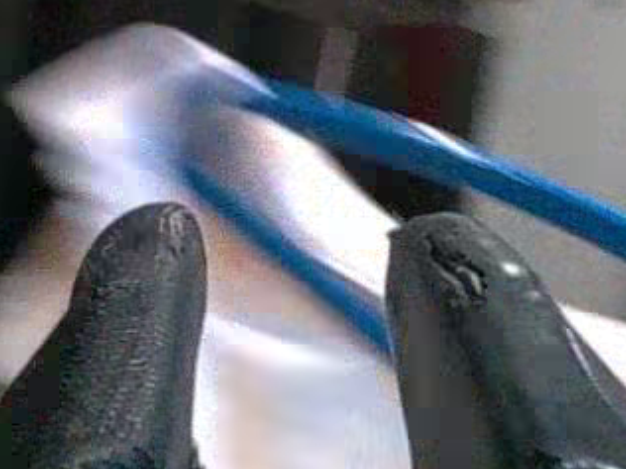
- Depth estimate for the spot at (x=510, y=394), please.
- 0.068 m
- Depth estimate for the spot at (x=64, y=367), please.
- 0.065 m
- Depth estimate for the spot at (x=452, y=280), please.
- 0.080 m
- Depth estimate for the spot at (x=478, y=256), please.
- 0.083 m
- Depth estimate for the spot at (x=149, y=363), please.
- 0.067 m
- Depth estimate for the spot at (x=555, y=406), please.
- 0.067 m
